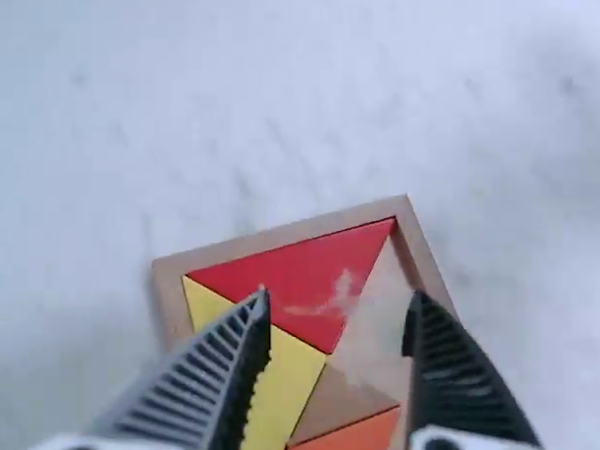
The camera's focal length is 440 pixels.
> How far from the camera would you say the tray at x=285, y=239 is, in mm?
186
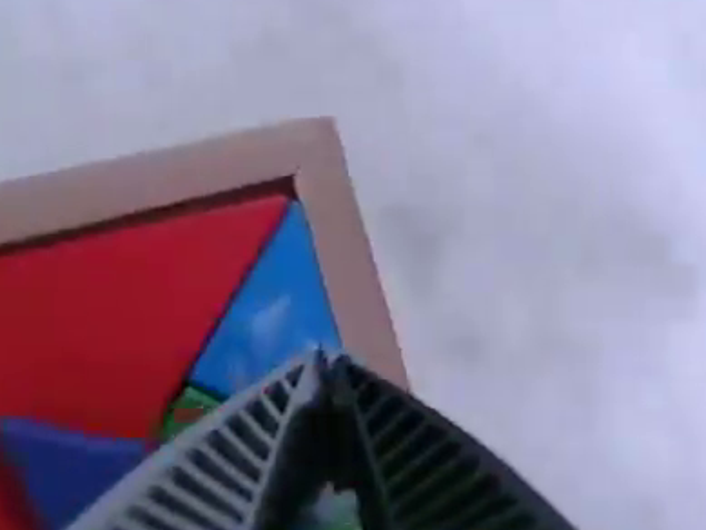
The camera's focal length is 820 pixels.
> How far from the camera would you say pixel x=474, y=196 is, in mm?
149
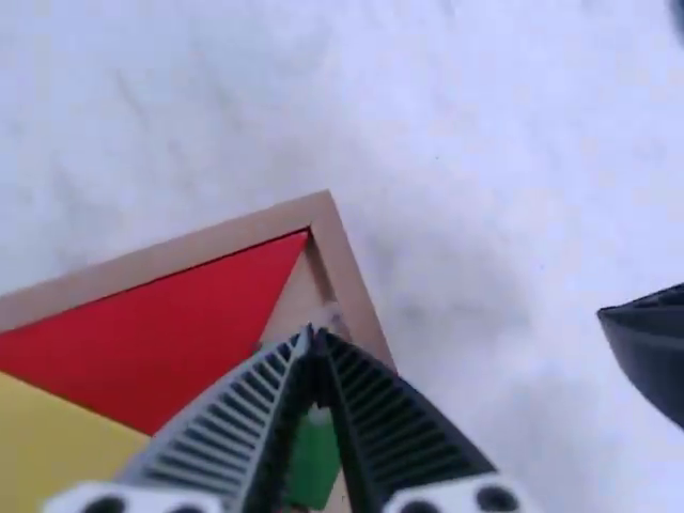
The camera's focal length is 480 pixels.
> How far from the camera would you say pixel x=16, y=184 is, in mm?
136
